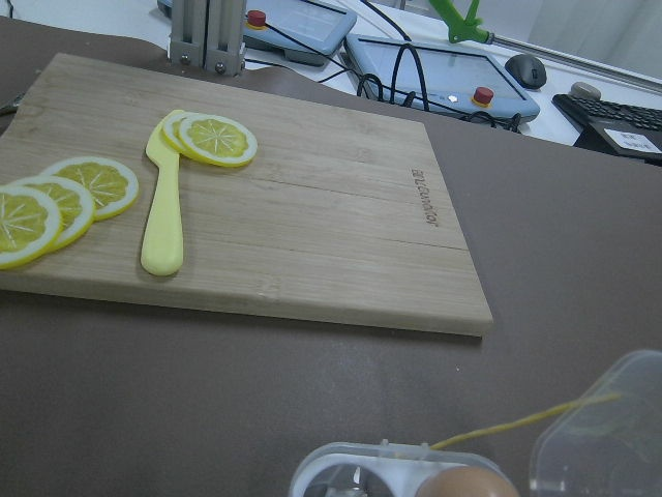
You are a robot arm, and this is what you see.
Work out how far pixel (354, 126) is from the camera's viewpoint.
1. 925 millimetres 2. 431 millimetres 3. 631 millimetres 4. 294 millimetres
2.
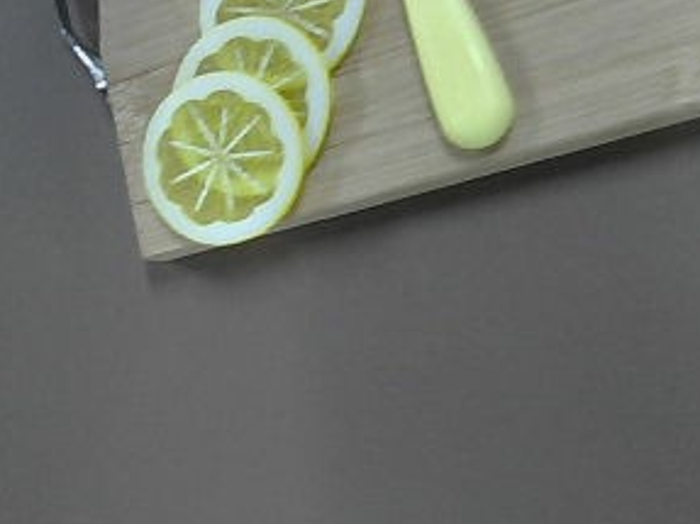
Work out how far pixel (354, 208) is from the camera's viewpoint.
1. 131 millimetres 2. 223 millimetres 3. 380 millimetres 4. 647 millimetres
3.
